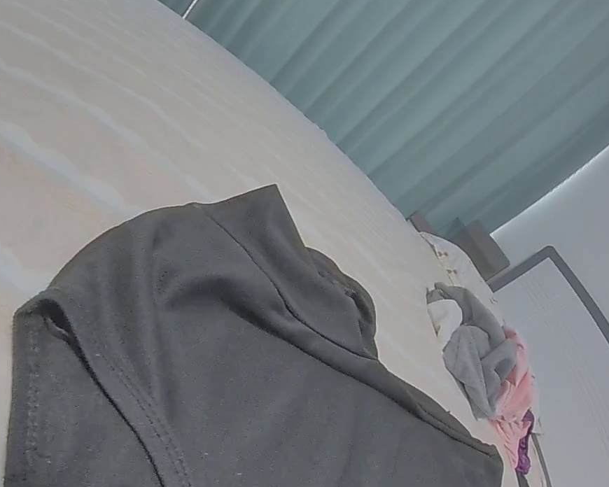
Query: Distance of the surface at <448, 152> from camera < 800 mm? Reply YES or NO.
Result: NO
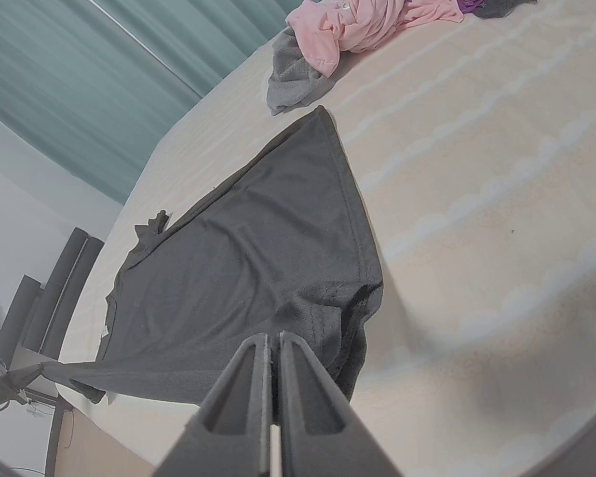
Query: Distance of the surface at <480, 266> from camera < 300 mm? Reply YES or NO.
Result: YES
